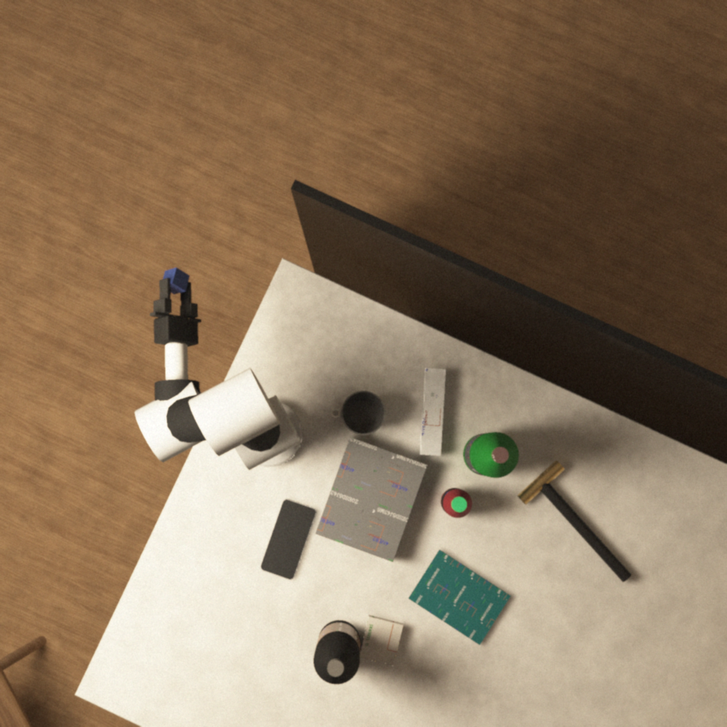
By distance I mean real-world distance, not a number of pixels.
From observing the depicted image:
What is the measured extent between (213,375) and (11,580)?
31.55 inches

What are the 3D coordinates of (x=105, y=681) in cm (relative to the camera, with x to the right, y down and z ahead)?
(-53.7, 66.1, 249.3)

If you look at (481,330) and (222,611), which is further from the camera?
(481,330)

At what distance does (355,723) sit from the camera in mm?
2486

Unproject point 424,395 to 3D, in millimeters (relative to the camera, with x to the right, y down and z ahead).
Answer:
(126, 66, 2497)

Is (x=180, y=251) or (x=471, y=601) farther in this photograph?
(x=180, y=251)

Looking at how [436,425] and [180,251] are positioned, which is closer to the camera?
[436,425]

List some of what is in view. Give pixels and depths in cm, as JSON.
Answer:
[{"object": "phone", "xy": [288, 539], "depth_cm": 250.5}]

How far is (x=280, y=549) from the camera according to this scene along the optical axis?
8.215 feet

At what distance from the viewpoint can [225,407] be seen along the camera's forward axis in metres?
1.938

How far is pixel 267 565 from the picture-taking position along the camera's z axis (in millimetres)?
2502

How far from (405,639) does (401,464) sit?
367 millimetres

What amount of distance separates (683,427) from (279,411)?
1.242 metres

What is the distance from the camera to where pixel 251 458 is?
7.572 ft

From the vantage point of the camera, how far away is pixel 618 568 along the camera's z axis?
8.146ft

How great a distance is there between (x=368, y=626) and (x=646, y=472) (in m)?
0.665

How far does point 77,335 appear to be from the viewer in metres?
3.406

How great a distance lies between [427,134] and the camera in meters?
3.446
